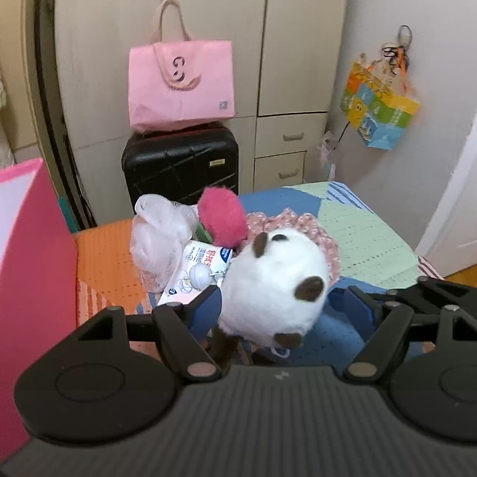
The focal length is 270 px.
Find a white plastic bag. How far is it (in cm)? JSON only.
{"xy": [160, 235], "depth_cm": 19.3}
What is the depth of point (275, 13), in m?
0.72
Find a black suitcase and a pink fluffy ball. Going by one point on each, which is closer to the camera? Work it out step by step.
Black suitcase: pixel (180, 161), depth ≈ 70.9 cm
Pink fluffy ball: pixel (222, 218), depth ≈ 22.5 cm
Compare the depths: 22.5 < 70.9
Answer: pink fluffy ball
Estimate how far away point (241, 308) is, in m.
0.16
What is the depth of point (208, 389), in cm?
5.2
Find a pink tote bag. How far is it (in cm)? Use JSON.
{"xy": [180, 88], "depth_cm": 66.4}
